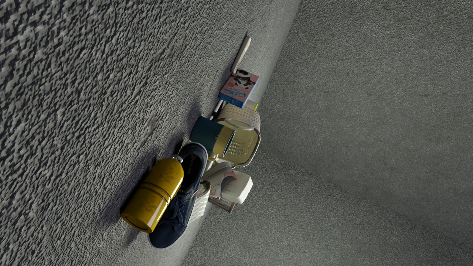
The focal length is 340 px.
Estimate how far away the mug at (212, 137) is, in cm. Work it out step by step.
Edges: (193, 127), (230, 145)
Real span: about 11.7 cm
Span in the image = sqrt((230 - 193)^2 + (145 - 127)^2) = 41 px
Distance = focal length * real span / span in the image = 340 * 11.7 / 41 = 97.0 cm
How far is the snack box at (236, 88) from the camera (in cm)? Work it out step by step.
Edges: (247, 71), (229, 103)
Real span: about 12.1 cm
Span in the image = sqrt((247 - 229)^2 + (103 - 71)^2) = 37 px
Distance = focal length * real span / span in the image = 340 * 12.1 / 37 = 111.2 cm
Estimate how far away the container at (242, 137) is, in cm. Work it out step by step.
Edges: (233, 105), (233, 167)
Real span: about 22.8 cm
Span in the image = 167 - 105 = 62 px
Distance = focal length * real span / span in the image = 340 * 22.8 / 62 = 125.0 cm
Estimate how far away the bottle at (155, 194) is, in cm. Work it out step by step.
Edges: (180, 157), (133, 227)
Real span: about 17.3 cm
Span in the image = sqrt((180 - 133)^2 + (227 - 157)^2) = 84 px
Distance = focal length * real span / span in the image = 340 * 17.3 / 84 = 70.0 cm
